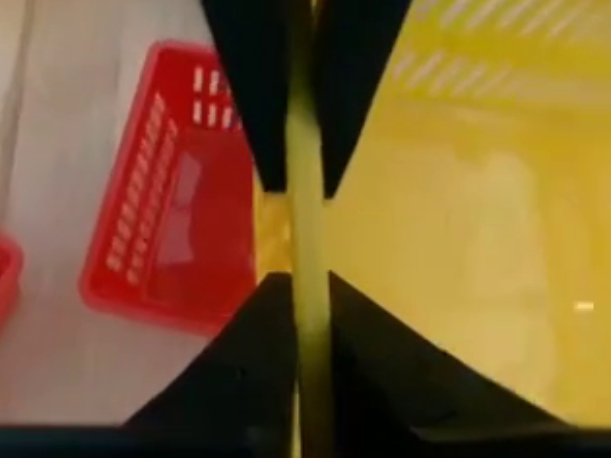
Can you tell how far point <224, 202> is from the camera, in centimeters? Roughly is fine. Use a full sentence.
Point <224, 202> appears at a camera distance of 29 centimeters.
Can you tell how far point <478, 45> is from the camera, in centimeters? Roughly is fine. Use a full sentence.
Point <478, 45> appears at a camera distance of 16 centimeters.
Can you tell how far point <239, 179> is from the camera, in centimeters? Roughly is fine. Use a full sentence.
Point <239, 179> appears at a camera distance of 29 centimeters.
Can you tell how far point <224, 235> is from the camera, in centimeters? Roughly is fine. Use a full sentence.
Point <224, 235> appears at a camera distance of 29 centimeters.
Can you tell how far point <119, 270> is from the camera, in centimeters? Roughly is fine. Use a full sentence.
Point <119, 270> appears at a camera distance of 24 centimeters.
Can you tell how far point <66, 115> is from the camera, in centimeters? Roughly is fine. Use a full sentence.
Point <66, 115> appears at a camera distance of 29 centimeters.
